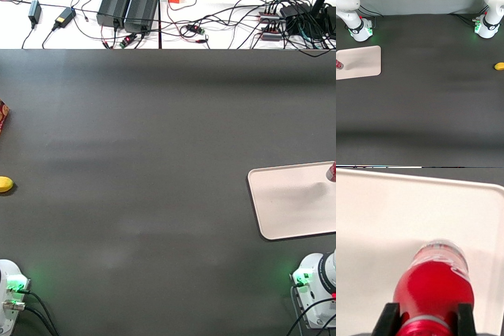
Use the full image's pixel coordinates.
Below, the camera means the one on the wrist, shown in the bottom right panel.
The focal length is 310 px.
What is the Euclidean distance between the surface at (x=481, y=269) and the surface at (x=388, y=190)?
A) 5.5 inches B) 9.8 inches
A
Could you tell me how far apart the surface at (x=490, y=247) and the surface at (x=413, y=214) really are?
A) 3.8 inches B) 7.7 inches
A
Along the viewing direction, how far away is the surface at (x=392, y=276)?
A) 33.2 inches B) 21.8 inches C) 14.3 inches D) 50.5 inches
C
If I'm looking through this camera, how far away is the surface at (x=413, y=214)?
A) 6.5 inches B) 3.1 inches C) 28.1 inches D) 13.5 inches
D
